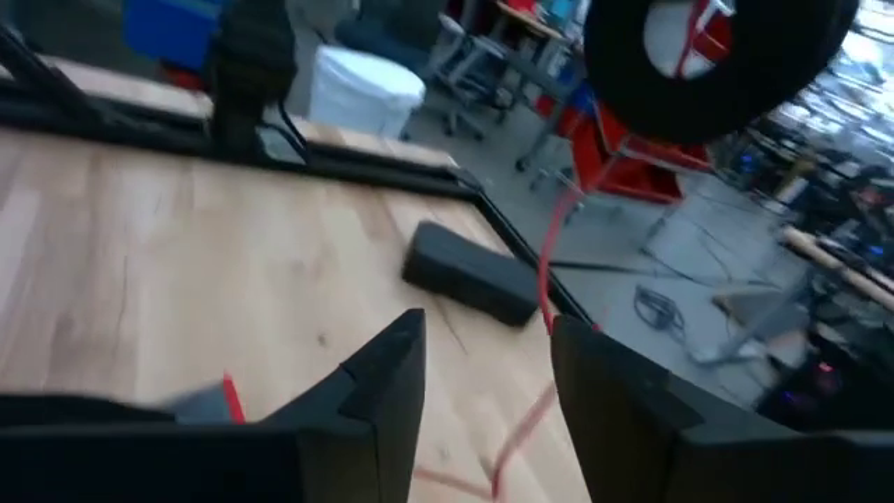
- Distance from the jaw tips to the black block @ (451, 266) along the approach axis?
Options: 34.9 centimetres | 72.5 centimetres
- 34.9 centimetres
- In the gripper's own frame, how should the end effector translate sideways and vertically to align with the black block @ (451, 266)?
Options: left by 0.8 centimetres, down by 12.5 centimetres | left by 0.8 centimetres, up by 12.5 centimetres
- left by 0.8 centimetres, down by 12.5 centimetres
